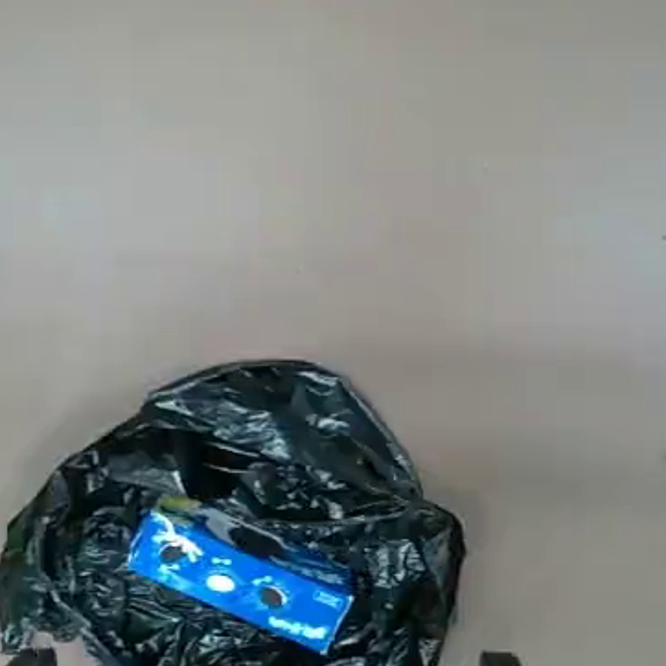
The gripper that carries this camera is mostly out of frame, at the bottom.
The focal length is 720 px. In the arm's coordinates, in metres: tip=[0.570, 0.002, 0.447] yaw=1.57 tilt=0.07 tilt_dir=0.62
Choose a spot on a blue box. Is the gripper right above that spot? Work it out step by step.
Blue box: pixel (179, 551)
Going straight down, the gripper lands at: (285, 406)
Offset right in the picture ≈ -0.085 m
Offset up in the picture ≈ -0.116 m
Picture right, in the arm's axes = (cos(yaw), sin(yaw)) = (cos(1.57), sin(1.57)) = (0.001, 1.000)
Picture up, in the arm's axes = (-sin(yaw), cos(yaw)) = (-1.000, 0.001)
Move = offset right · picture right + offset up · picture up = -0.085 · (0.001, 1.000) + (-0.116) · (-1.000, 0.001) = (0.116, -0.085) m
New position = tip + move = (0.570, 0.002) + (0.116, -0.085) = (0.686, -0.083) m
Length of the move = √(0.116² + (-0.085)²) = 0.144 m
Lined up (within 0.02 m)? 0.144 ≥ 0.02, so no
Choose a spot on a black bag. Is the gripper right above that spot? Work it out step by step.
Black bag: pixel (273, 444)
Going straight down, the gripper lands at: (285, 406)
Offset right in the picture ≈ -0.010 m
Offset up in the picture ≈ -0.023 m
Picture right, in the arm's axes = (cos(yaw), sin(yaw)) = (cos(1.57), sin(1.57)) = (0.001, 1.000)
Picture up, in the arm's axes = (-sin(yaw), cos(yaw)) = (-1.000, 0.001)
Move = offset right · picture right + offset up · picture up = -0.010 · (0.001, 1.000) + (-0.023) · (-1.000, 0.001) = (0.023, -0.010) m
New position = tip + move = (0.570, 0.002) + (0.023, -0.010) = (0.593, -0.008) m
Length of the move = √(0.023² + (-0.010)²) = 0.025 m
Lined up (within 0.02 m)? 0.025 ≥ 0.02, so no
